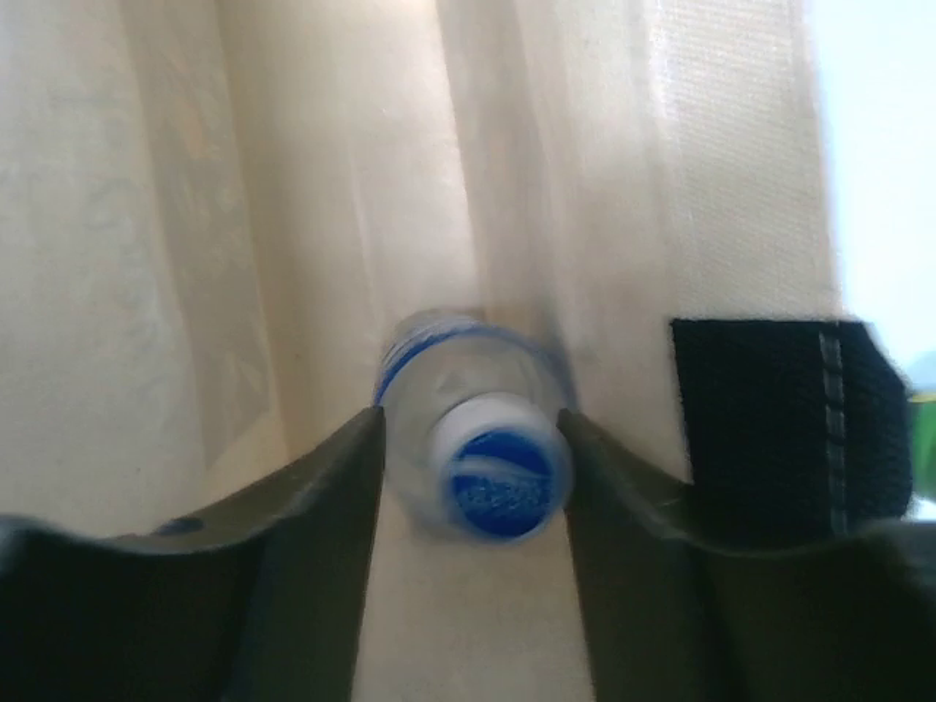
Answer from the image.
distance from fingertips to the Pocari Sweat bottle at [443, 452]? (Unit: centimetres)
3.3 centimetres
